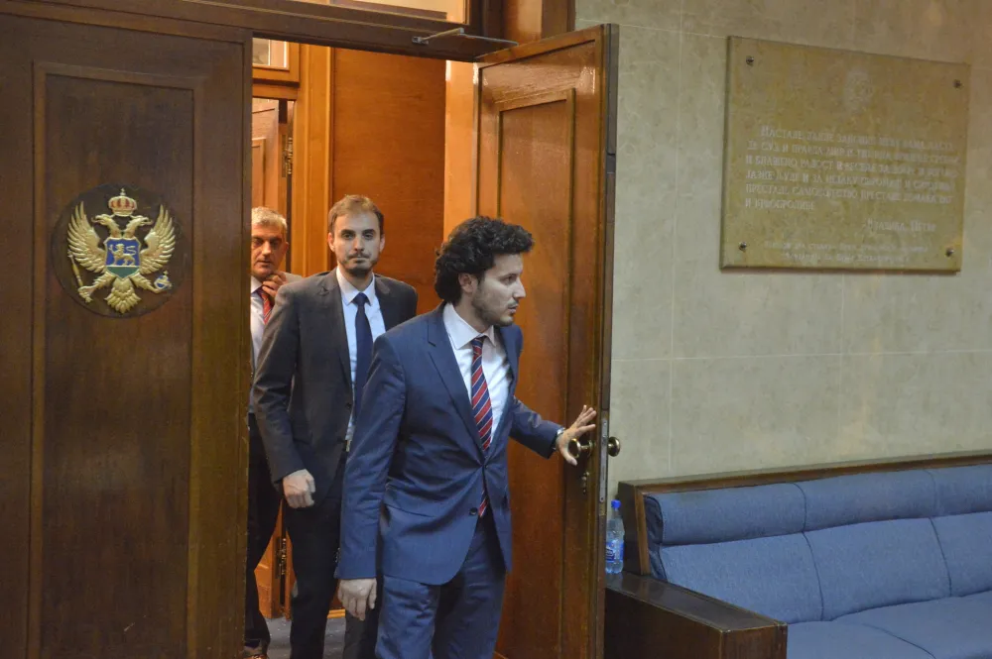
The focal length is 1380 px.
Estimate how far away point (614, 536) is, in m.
4.548
